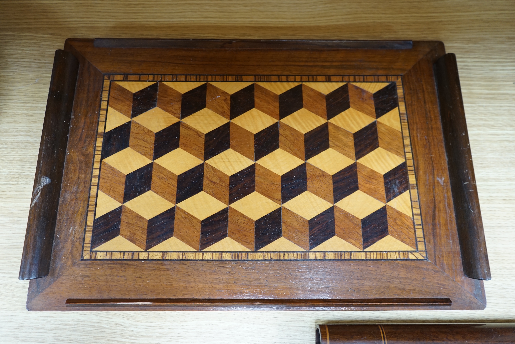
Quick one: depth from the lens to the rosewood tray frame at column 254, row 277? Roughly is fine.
44 cm
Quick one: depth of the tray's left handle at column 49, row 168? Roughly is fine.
45 cm
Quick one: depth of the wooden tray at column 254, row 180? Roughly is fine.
46 cm
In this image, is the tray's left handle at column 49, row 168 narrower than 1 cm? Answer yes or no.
No
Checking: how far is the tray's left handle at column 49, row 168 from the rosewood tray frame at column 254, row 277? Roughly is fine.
23 cm
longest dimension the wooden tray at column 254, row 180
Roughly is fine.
46 cm
